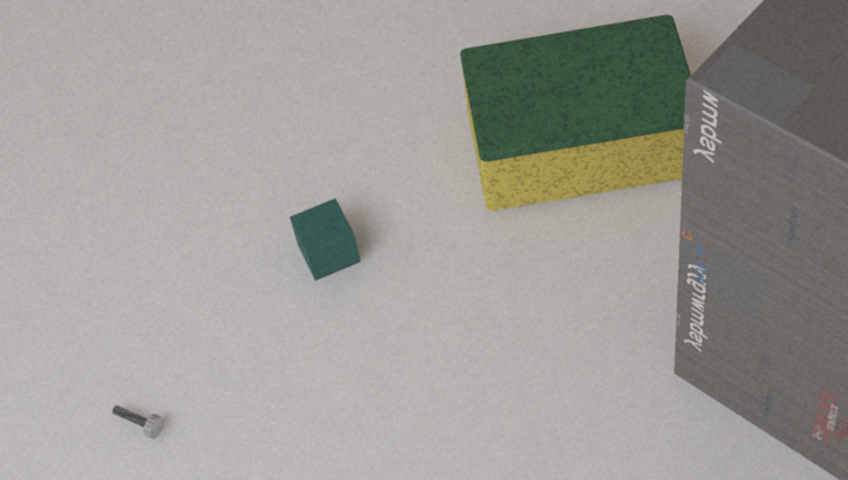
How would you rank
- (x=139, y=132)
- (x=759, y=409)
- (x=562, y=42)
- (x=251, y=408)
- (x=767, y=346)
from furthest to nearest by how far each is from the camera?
(x=139, y=132), (x=562, y=42), (x=251, y=408), (x=759, y=409), (x=767, y=346)

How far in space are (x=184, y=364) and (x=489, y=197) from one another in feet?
0.473

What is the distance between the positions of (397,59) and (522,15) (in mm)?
62

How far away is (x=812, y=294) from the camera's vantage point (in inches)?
20.25

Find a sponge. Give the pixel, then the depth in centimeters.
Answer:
[577,111], 65.2 centimeters

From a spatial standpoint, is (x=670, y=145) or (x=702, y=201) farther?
(x=670, y=145)

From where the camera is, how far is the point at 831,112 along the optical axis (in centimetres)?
46.7

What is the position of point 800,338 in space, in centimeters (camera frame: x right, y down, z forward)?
(12.7, 3.3, 53.8)

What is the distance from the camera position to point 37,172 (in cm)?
71.8

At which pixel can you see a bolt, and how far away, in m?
(148, 424), 0.624 m

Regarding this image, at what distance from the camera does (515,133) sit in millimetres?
649

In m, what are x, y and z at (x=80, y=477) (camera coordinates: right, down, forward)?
(-0.135, 0.093, 0.624)

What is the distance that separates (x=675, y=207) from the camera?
26.33 inches

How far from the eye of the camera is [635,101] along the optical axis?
2.138ft

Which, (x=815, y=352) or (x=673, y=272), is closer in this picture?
(x=815, y=352)

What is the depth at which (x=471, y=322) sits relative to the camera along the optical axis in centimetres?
64.6

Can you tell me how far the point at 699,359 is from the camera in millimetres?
599

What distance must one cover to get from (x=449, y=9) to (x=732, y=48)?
0.280 metres

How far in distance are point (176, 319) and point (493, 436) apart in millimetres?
145
